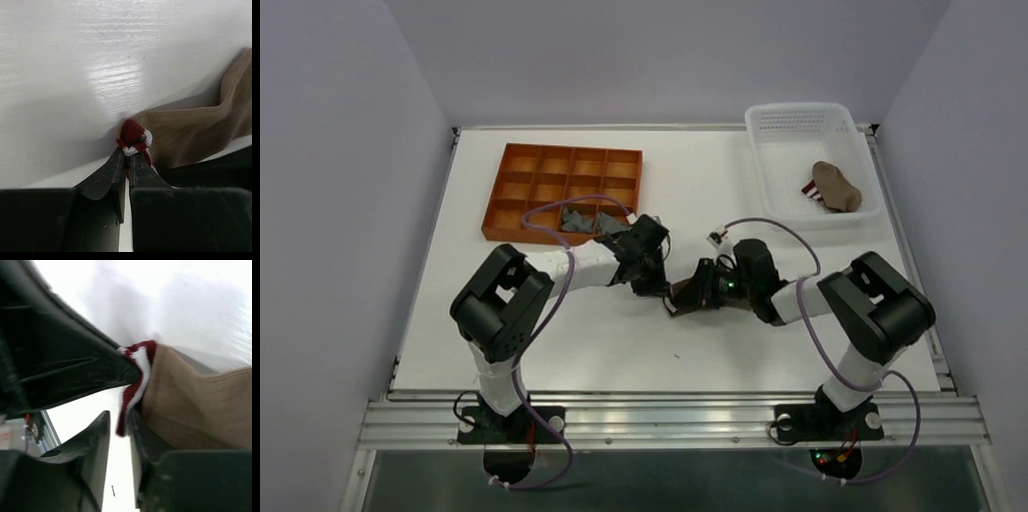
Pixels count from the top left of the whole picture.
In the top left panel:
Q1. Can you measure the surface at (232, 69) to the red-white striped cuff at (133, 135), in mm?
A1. 90 millimetres.

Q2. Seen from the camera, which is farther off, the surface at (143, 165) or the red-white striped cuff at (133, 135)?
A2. The red-white striped cuff at (133, 135).

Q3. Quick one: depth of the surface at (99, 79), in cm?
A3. 12.3 centimetres.

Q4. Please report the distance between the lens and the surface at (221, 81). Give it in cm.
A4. 15.8 centimetres.

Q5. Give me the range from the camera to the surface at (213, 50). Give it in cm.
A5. 14.2 centimetres.

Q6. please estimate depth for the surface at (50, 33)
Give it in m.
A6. 0.102 metres.

